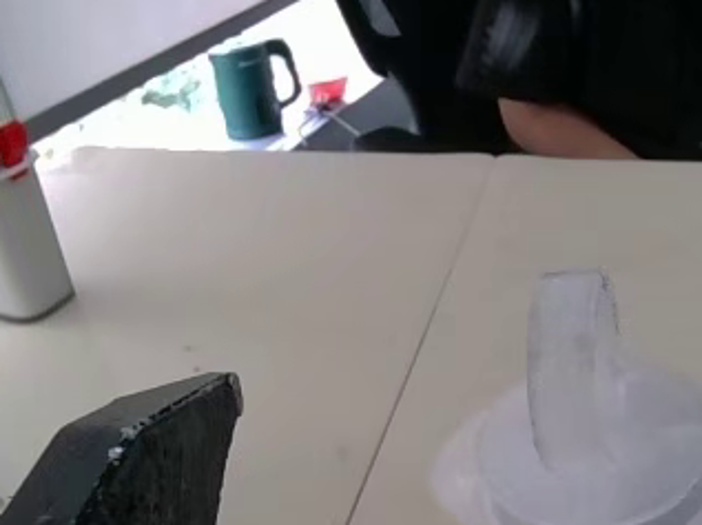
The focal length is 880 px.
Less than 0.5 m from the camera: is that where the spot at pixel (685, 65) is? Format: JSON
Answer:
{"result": false}
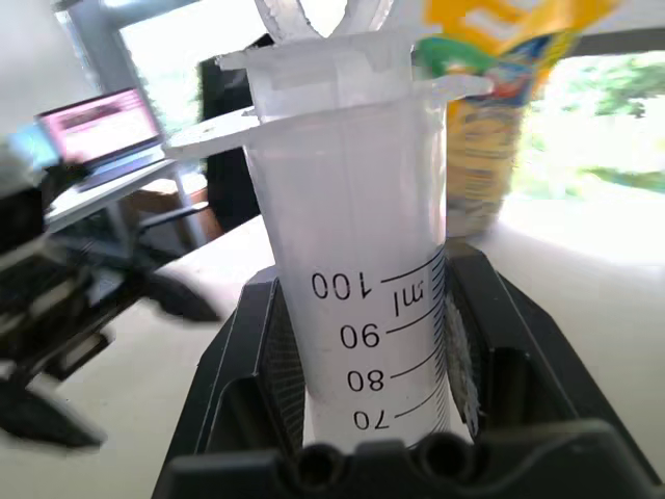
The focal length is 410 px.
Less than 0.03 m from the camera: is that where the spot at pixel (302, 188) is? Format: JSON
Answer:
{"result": false}
